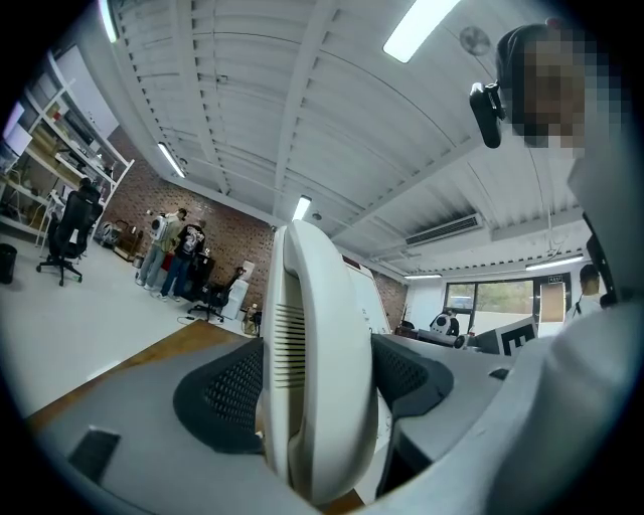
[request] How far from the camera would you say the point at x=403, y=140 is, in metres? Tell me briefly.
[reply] I'd say 1.32 m.
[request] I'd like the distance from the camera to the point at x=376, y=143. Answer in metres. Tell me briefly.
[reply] 1.48 m from the camera.
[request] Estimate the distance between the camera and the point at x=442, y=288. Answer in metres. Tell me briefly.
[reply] I'd say 3.89 m.
